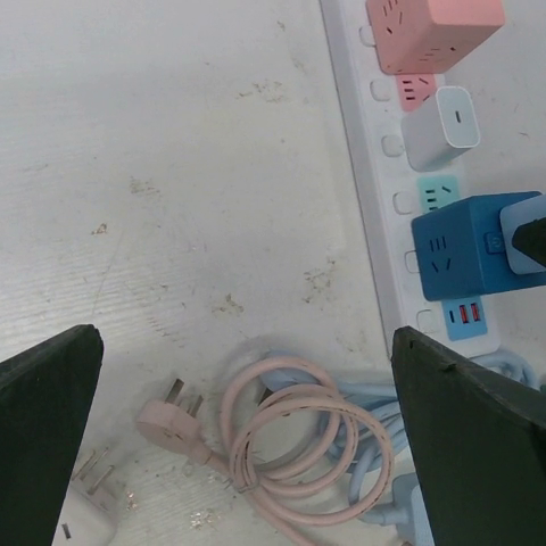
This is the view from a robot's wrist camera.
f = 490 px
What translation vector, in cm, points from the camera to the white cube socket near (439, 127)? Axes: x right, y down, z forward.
[11.4, -9.7, 31.3]
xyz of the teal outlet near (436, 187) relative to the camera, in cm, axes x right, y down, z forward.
[12.7, -6.7, 35.5]
